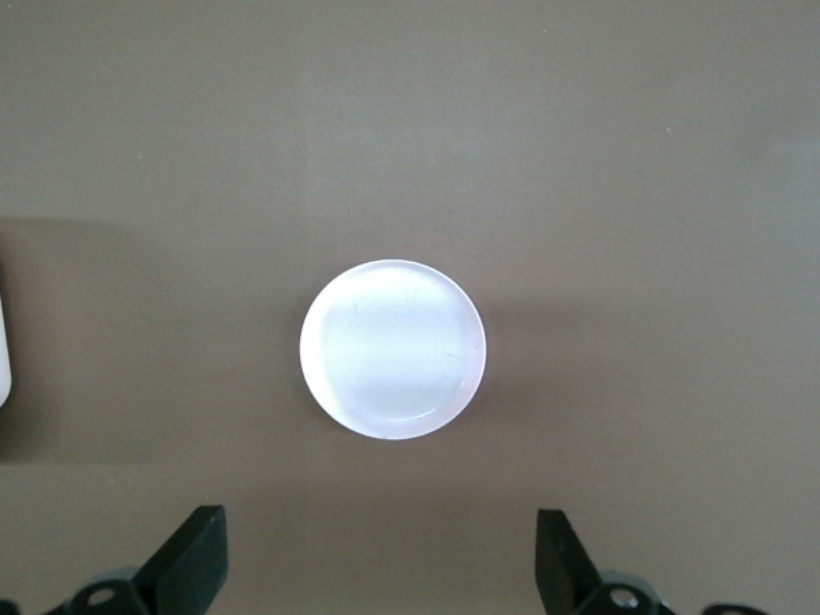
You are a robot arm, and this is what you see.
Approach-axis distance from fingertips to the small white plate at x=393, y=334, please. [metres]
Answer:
0.380
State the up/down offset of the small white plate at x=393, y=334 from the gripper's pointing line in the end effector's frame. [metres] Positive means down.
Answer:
-0.011
